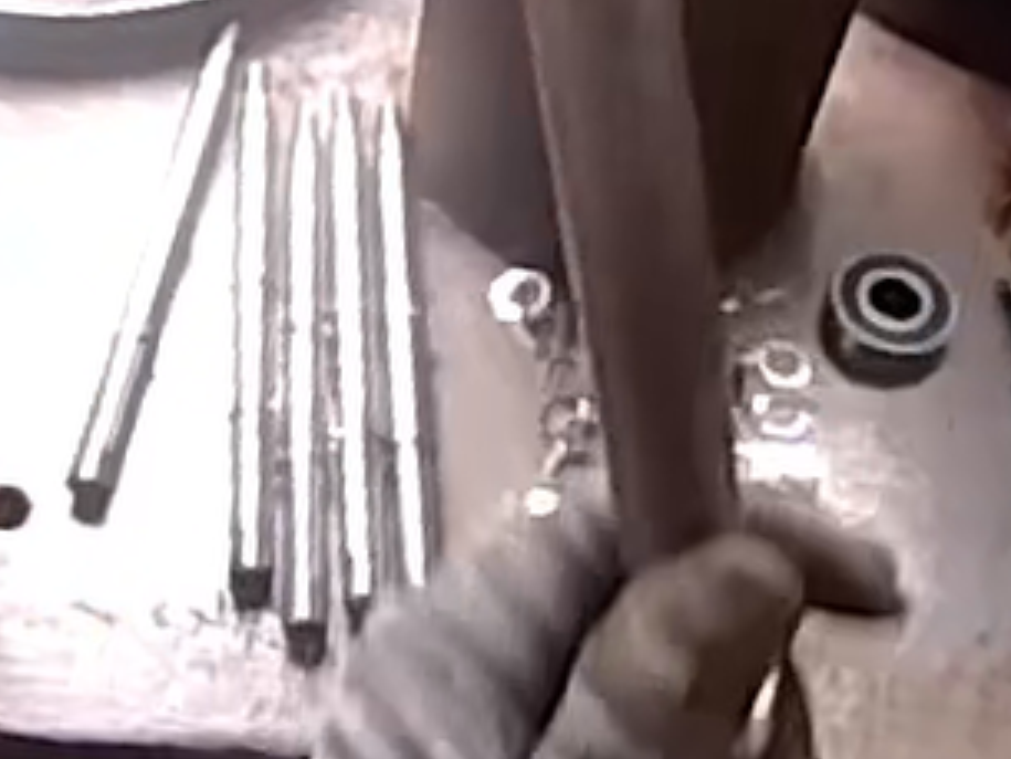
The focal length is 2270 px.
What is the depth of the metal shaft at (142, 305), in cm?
63.4
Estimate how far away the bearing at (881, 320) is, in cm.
62.8
